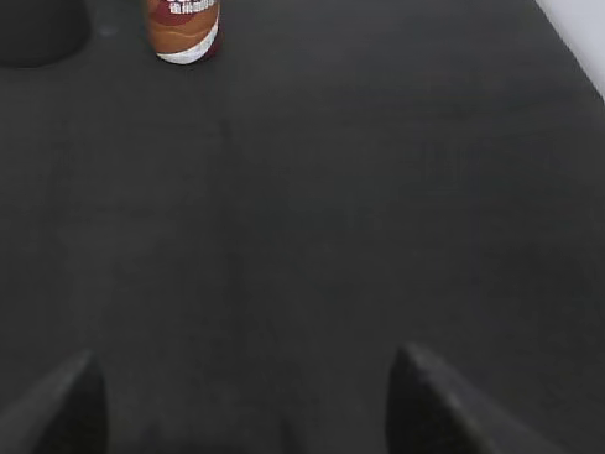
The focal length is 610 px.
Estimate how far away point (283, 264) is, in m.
0.285
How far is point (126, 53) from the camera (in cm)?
38.0
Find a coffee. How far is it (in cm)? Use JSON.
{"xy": [183, 25], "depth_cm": 34.5}
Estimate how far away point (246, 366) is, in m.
0.254
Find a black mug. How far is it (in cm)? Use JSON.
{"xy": [26, 25], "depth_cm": 34.4}
